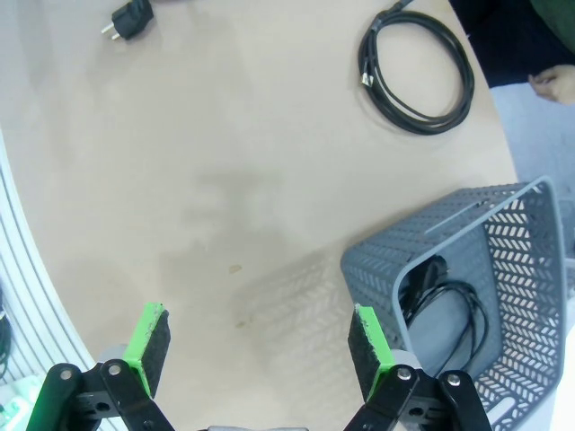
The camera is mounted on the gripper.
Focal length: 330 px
Camera-wise, the surface at (245, 276) or the surface at (499, 88), which is closer?
the surface at (245, 276)
